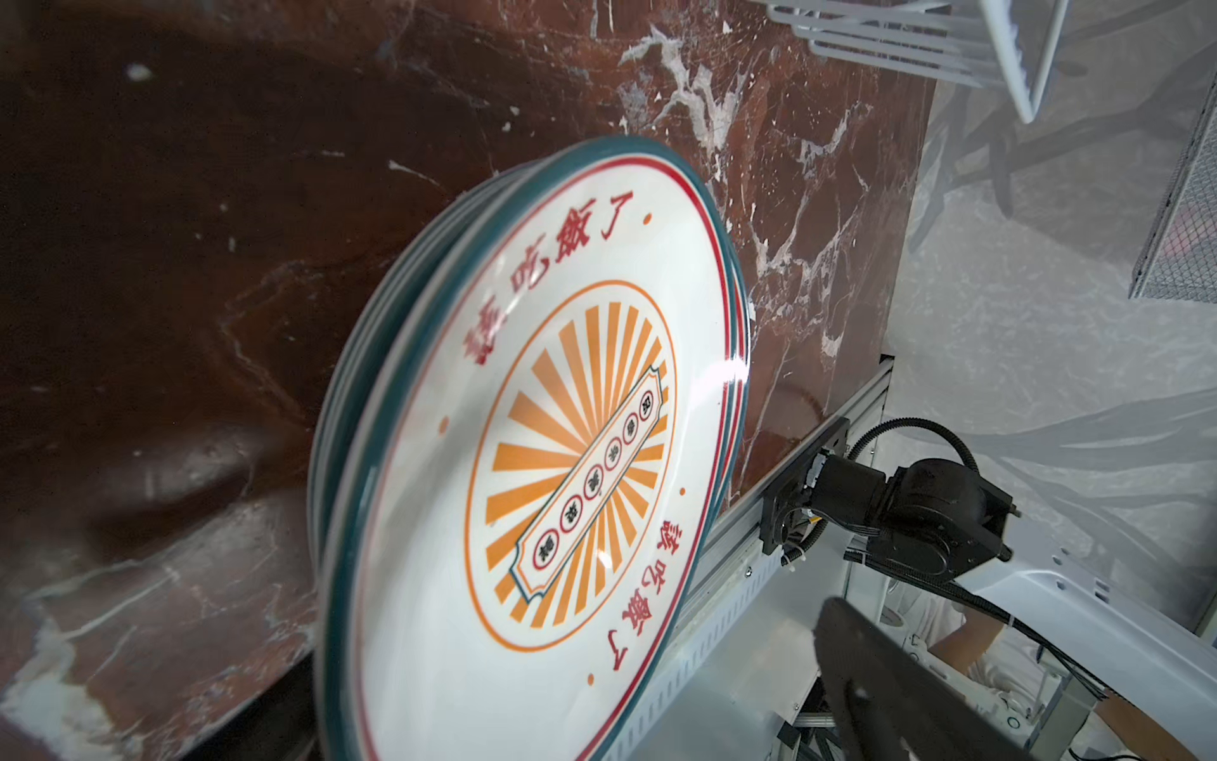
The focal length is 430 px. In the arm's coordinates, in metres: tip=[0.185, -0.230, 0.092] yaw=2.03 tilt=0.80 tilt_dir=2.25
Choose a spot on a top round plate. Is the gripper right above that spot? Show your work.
Top round plate: at (530, 495)
Where the gripper would land: (500, 538)
Gap right in the image ≈ 0.013 m
Gap up in the image ≈ 0.006 m
Image right, in the arm's axes = (cos(yaw), sin(yaw)) = (cos(2.03), sin(2.03)) = (-0.443, 0.896)
Image up, in the arm's axes = (-sin(yaw), cos(yaw)) = (-0.896, -0.443)
Move = gap right * image right + gap up * image up = 0.013 * (-0.443, 0.896) + 0.006 * (-0.896, -0.443) = (-0.011, 0.009) m
Goal = tip + move = (0.185, -0.230) + (-0.011, 0.009) = (0.174, -0.221) m
Length of the move = sqrt((-0.011)^2 + 0.009^2) = 0.014 m
Lined up (within 0.02 m)? 0.014 < 0.02, so yes
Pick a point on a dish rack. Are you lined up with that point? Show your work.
Dish rack: at (876, 33)
Where the gripper would land: (500, 538)
Gap right in the image ≈ 0.176 m
Gap up in the image ≈ 0.151 m
Image right, in the arm's axes = (cos(yaw), sin(yaw)) = (cos(2.03), sin(2.03)) = (-0.443, 0.896)
Image up, in the arm's axes = (-sin(yaw), cos(yaw)) = (-0.896, -0.443)
Move = gap right * image right + gap up * image up = 0.176 * (-0.443, 0.896) + 0.151 * (-0.896, -0.443) = (-0.213, 0.091) m
Goal = tip + move = (0.185, -0.230) + (-0.213, 0.091) = (-0.028, -0.139) m
Length of the move = sqrt((-0.213)^2 + 0.091^2) = 0.232 m
Lined up (within 0.02 m)? 0.232 >= 0.02, so no
